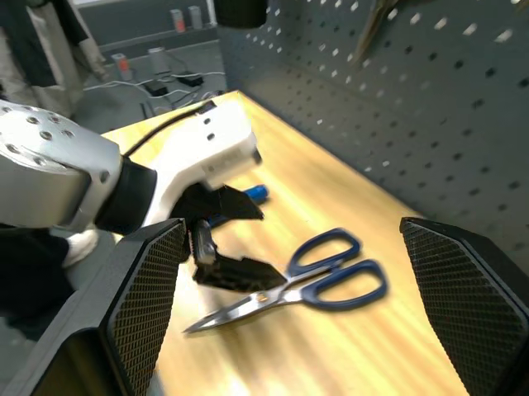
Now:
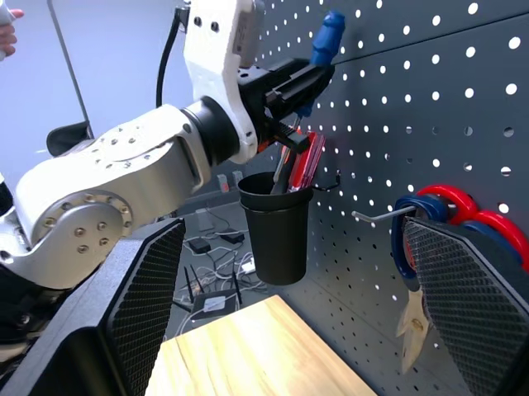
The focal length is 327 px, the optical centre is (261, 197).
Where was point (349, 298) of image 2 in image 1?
[307, 56]
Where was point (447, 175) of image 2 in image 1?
out of view
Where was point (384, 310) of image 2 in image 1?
[339, 51]
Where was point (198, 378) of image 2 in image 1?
[161, 150]
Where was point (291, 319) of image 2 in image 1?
[249, 107]
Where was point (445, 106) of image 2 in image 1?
out of view
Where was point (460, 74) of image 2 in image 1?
out of view
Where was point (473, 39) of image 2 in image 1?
out of view
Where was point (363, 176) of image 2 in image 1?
out of view
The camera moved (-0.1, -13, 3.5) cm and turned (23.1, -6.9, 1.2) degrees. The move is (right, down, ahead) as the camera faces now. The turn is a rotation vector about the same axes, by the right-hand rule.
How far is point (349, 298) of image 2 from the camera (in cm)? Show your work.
Same point in image 1: (307, 56)
Lens distortion: small
Corrected for the turn = (307, 56) rotated by (-23.1, 6.9, -1.2) degrees = (341, 193)
Shift in y = 193 - 298 = -105 px
Pixels from centre = 193 - 197 = -4 px
Depth = (focal length * move down - pixels from centre * move ahead) / shift = (327 * (-13) - (-4) * 3.5) / (-105) = (-4251 - (-14)) / (-105) = -4237 / (-105) = 40.4 cm
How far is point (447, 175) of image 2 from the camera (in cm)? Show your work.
Same point in image 1: out of view, so can't triangulate
Estimated depth ~ 21.8 cm
